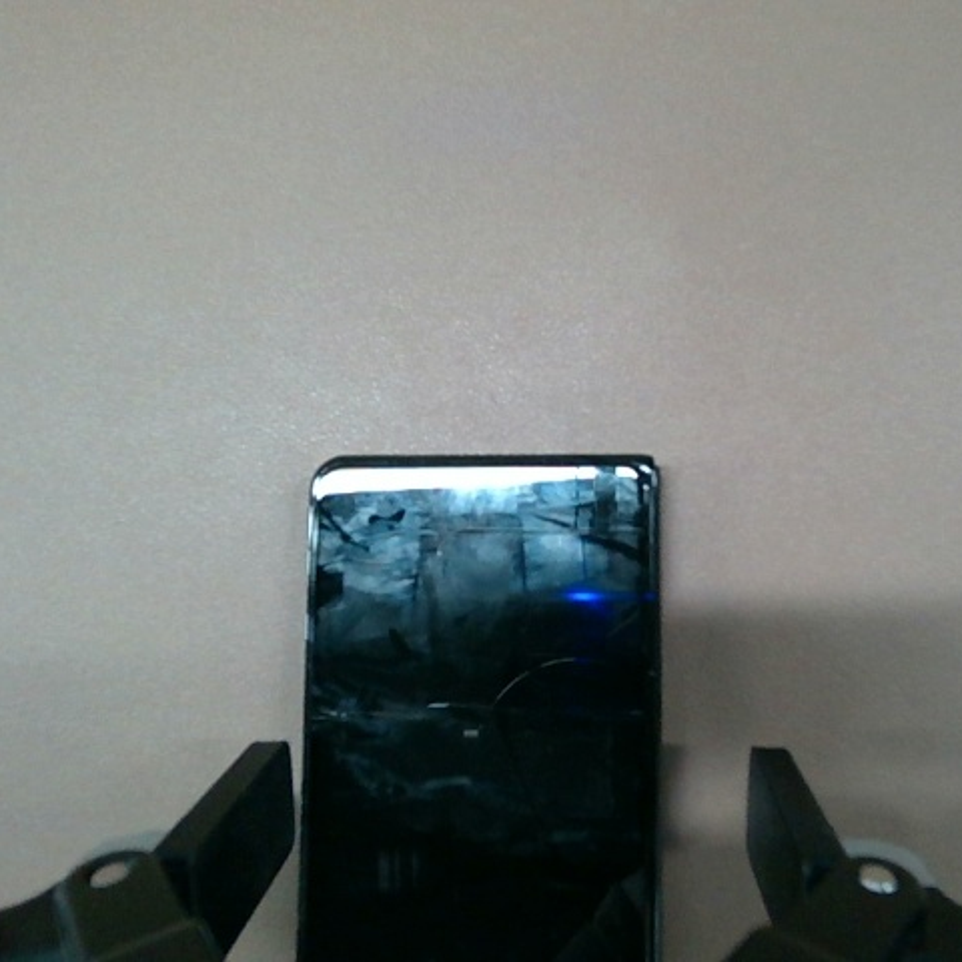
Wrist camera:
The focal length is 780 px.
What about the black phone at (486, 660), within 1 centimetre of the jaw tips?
Nope.

